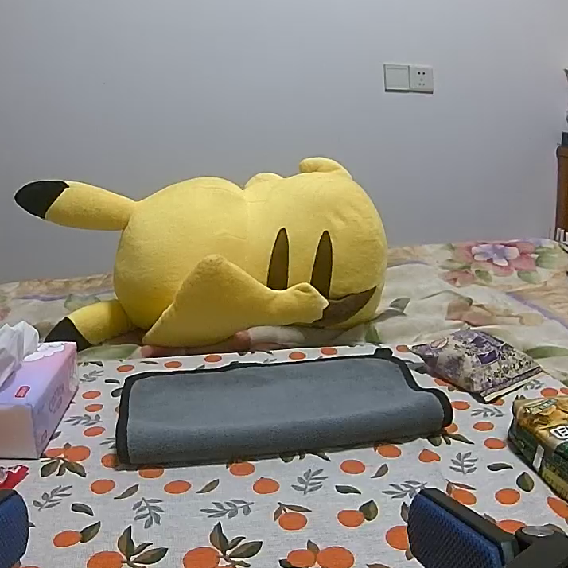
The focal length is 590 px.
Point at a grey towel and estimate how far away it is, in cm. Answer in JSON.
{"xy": [236, 411], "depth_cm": 54.2}
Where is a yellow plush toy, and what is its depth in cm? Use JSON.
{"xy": [214, 257], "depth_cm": 69.3}
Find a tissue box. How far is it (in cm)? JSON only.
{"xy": [10, 422], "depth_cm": 49.5}
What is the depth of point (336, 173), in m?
0.840
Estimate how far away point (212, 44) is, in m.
1.642
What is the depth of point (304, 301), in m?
0.750
